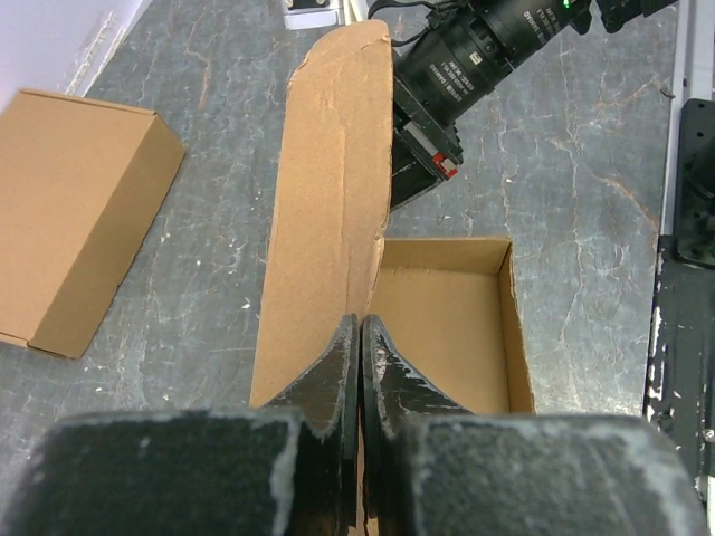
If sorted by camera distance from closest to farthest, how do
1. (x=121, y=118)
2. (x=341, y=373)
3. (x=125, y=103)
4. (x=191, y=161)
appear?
(x=341, y=373), (x=121, y=118), (x=191, y=161), (x=125, y=103)

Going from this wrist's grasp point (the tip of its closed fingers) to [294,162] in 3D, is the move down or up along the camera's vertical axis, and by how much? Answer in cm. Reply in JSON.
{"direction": "up", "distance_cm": 6.6}

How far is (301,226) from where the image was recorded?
0.180 meters

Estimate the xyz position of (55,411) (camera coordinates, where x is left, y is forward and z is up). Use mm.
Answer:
(293, 408, -136)

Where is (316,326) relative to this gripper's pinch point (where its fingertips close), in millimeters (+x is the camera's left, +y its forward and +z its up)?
(15, 12, -3)

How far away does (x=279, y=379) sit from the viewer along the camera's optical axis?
164mm

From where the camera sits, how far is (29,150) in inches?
17.84

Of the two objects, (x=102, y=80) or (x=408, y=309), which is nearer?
(x=408, y=309)

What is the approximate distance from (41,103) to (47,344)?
278 millimetres

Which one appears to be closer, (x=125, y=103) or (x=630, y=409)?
(x=630, y=409)

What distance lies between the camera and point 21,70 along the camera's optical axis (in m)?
0.502

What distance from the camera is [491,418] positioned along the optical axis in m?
0.034

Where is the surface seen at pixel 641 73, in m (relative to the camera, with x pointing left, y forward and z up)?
(-0.324, 0.504, 0.227)

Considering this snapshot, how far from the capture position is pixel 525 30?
251 millimetres

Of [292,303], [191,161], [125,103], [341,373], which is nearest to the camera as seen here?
[341,373]

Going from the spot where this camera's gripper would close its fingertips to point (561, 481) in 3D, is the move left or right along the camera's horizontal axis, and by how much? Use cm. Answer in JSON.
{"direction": "right", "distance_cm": 1.7}

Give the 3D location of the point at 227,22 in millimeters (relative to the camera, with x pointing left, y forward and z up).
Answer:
(190, 599, 339)

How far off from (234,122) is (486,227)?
324 mm

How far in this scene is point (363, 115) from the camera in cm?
17.7

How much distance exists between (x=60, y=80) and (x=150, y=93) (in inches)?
4.37

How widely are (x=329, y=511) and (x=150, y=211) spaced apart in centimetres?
48.2

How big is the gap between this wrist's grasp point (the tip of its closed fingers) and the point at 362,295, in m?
0.010

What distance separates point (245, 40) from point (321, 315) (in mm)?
549

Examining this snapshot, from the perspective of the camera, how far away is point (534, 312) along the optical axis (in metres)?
0.406

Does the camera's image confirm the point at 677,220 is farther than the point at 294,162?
Yes

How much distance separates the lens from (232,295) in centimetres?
43.8

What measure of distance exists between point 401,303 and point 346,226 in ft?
0.847
